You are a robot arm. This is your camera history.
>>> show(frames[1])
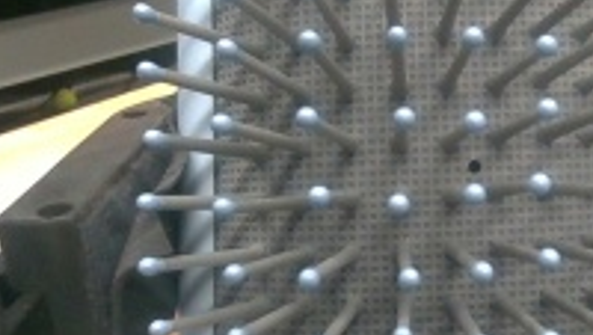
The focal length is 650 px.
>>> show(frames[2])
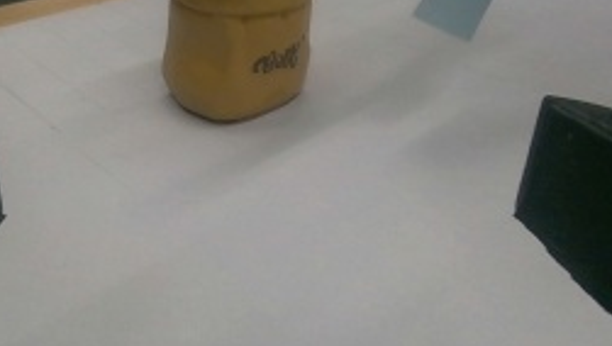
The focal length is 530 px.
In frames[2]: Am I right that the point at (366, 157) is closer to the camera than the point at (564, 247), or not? no
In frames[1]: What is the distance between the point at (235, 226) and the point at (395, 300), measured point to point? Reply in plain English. Best guess: 2.4 cm.
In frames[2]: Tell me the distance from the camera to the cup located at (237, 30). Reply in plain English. 25.3 cm.
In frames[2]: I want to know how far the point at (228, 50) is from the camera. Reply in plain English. 25.7 cm or so.
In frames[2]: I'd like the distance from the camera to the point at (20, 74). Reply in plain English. Approximately 30.8 cm.
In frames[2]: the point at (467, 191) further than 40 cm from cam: no
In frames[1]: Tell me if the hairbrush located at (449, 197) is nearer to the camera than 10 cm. yes
